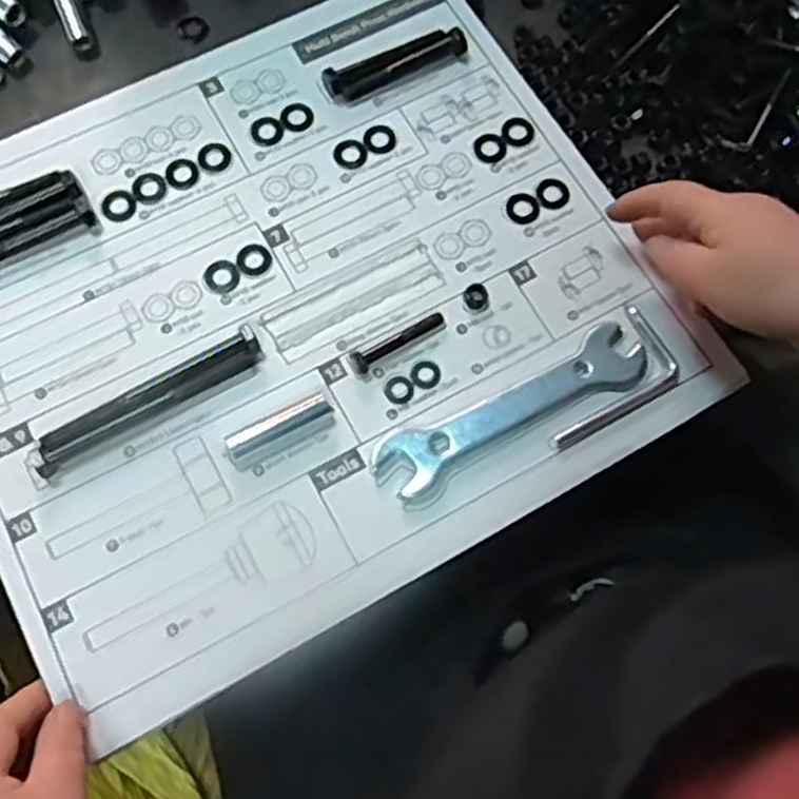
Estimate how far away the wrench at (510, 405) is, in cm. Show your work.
Edges: (378, 483), (638, 346)
Actual span across the view ≈ 15.2 cm
Span in pixels = √((638 − 378)² + (483 − 346)²) = 294 px
Focal length ≈ 830 px
Distance = focal length × actual span / span in pixels = 830 × 15.2 / 294 = 42.9 cm
